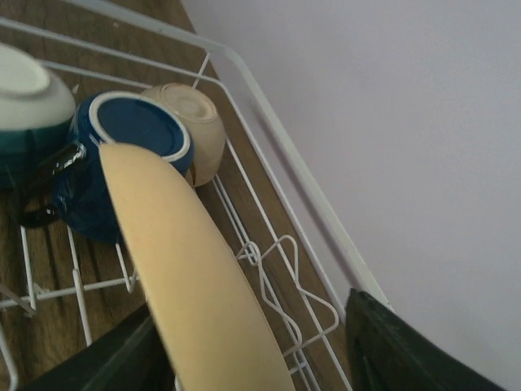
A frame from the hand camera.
[request] The dark blue mug seen at <115, 116> sits toward which compass direction, west or east, if this photo was taken with the camera level and looking south?
[reply] east
[request] In a left-right flipped copy of this image, is the gripper to the left or right of the dark blue mug seen at <115, 116>?
[reply] left
